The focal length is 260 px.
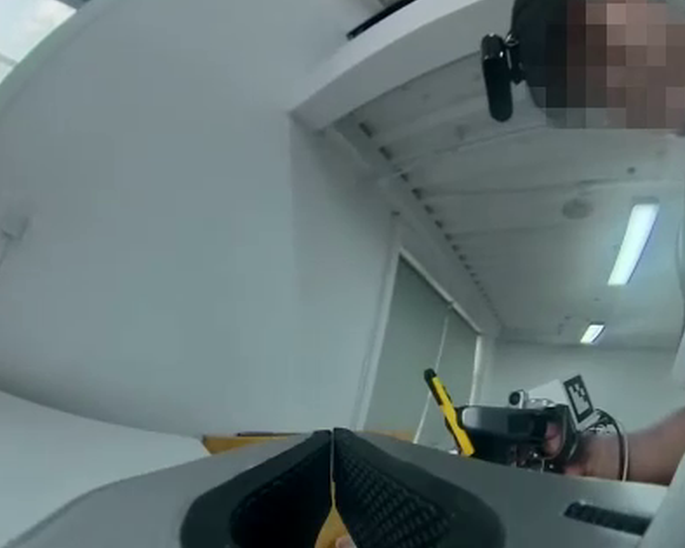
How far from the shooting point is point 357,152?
1.667 meters

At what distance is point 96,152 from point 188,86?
537mm

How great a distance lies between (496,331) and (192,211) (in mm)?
5188

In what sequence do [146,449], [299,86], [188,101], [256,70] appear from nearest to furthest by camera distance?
1. [146,449]
2. [188,101]
3. [256,70]
4. [299,86]

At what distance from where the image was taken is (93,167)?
70.4 centimetres

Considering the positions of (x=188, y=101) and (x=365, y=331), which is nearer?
(x=188, y=101)

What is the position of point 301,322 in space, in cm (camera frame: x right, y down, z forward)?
(-22.0, 26.3, 138.7)

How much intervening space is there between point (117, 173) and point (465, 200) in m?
2.335

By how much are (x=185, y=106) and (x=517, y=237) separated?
2.794 m

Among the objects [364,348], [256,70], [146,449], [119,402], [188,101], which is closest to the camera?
[146,449]

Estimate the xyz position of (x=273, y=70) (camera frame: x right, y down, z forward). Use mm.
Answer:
(-379, -1222, 1337)

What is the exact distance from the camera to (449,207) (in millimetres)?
2272

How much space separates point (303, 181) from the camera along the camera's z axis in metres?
1.456

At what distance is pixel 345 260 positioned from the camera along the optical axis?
168.6cm

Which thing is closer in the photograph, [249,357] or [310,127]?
[249,357]

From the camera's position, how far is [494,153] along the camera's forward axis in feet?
5.298

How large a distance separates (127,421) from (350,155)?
6.185 feet

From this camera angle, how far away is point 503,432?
23.2cm

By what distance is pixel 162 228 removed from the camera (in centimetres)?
90.0

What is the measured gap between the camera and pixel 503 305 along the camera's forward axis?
3.864 meters

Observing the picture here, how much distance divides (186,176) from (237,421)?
44.51 inches

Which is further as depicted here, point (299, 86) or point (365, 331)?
point (365, 331)

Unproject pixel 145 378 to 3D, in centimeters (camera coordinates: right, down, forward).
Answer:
(-74.9, 38.8, 78.8)
